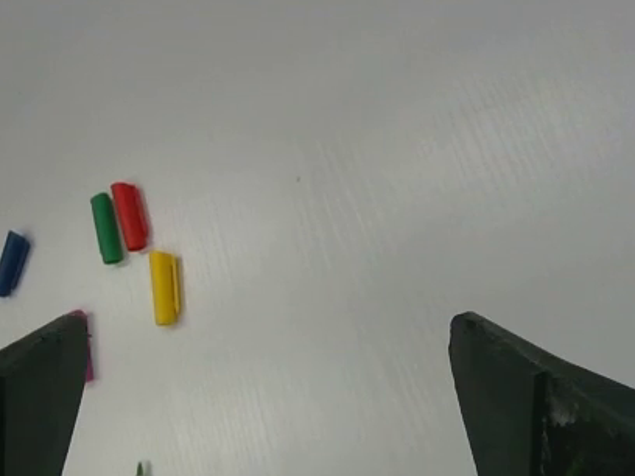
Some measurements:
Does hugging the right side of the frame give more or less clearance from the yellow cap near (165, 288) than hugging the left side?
more
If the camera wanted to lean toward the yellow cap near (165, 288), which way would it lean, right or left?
left
